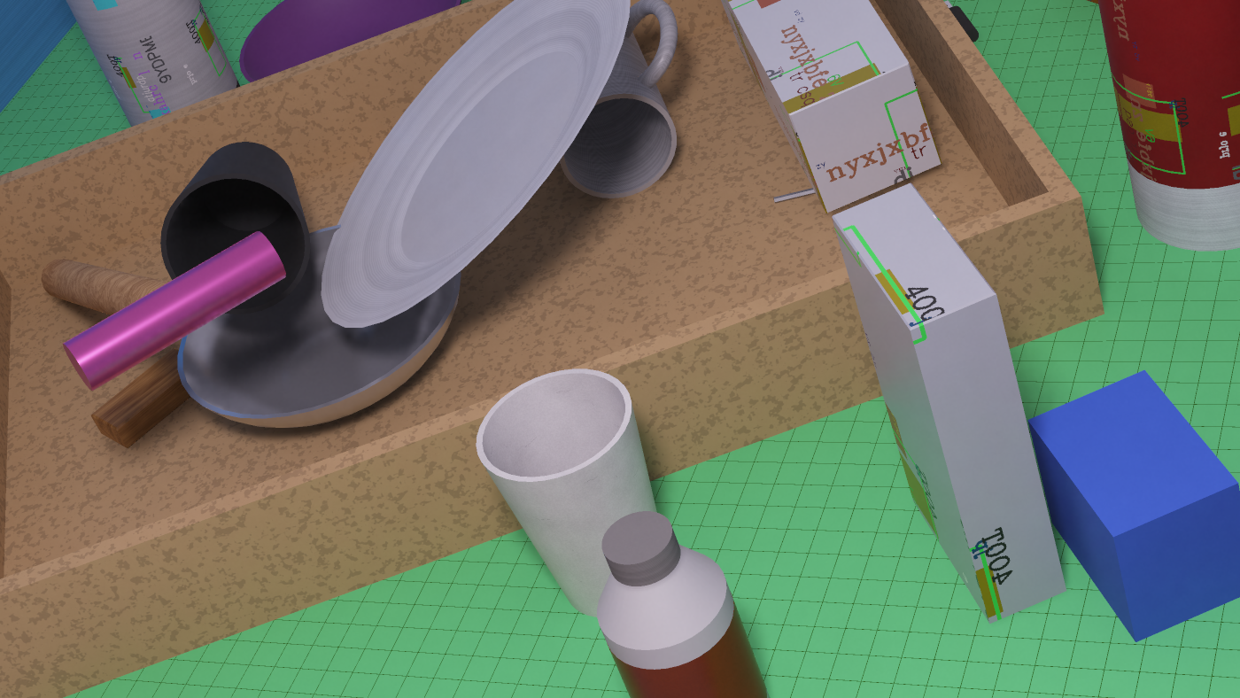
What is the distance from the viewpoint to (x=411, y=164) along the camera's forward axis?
1.299 meters

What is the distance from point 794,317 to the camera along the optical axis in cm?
107.7

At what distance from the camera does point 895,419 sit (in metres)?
1.003

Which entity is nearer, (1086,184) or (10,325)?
(1086,184)

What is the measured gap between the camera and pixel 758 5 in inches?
50.53

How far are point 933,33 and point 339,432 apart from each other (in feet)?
1.289

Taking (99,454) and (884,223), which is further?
(99,454)

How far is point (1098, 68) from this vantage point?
4.182 feet

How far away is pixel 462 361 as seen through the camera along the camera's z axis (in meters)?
1.232

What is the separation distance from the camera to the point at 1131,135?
1114 millimetres

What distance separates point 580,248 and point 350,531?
0.855 ft

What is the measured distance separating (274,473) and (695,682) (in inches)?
14.26

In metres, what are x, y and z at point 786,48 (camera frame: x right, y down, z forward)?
(0.092, -0.167, 1.240)

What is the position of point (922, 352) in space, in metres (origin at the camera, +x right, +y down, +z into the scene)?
(0.120, 0.002, 0.885)

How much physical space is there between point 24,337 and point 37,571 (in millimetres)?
332

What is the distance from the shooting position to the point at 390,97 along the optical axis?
140.4 cm
